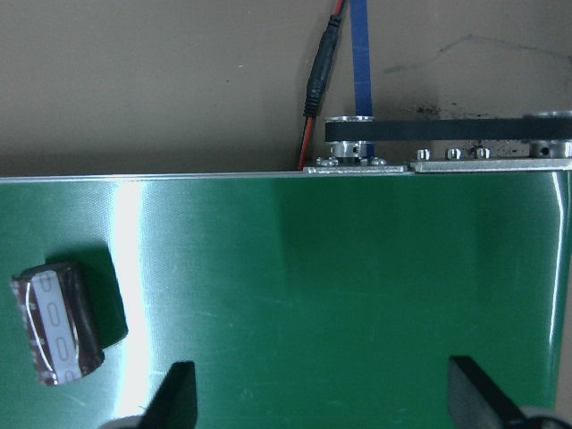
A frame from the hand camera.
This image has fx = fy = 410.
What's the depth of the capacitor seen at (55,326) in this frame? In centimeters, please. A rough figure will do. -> 20
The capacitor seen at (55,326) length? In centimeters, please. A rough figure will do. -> 6
